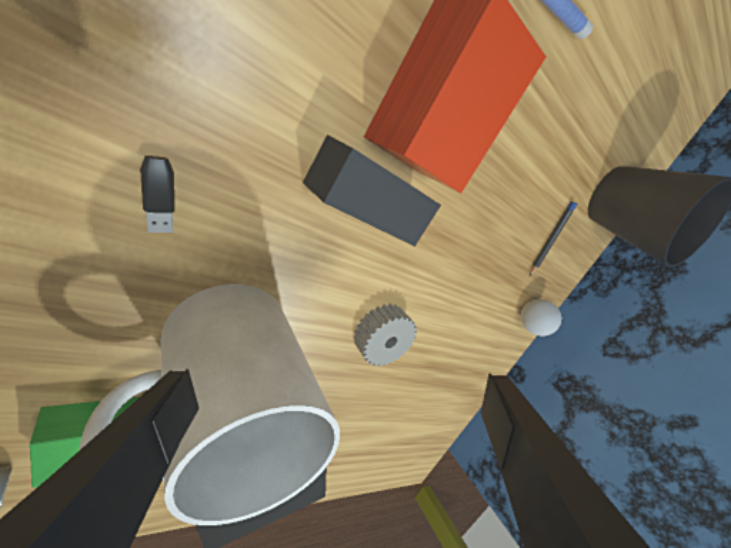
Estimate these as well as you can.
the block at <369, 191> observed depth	0.200 m
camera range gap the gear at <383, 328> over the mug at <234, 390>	0.132 m
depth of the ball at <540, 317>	0.390 m
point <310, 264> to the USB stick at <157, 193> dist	0.105 m
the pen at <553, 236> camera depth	0.366 m
